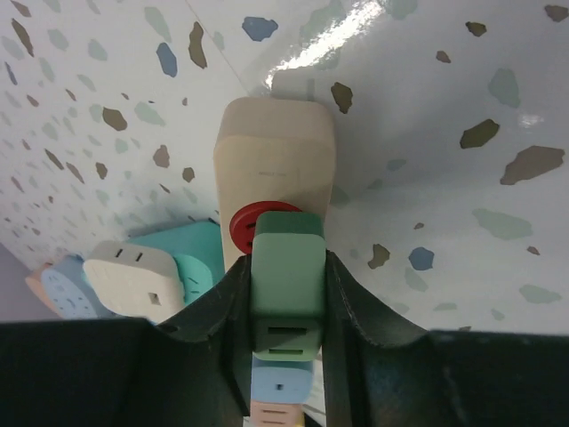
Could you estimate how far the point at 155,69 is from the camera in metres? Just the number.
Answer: 0.176
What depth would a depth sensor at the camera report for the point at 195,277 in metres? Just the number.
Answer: 0.225
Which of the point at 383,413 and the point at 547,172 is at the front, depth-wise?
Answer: point at 383,413
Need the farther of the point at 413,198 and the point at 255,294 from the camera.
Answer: point at 413,198
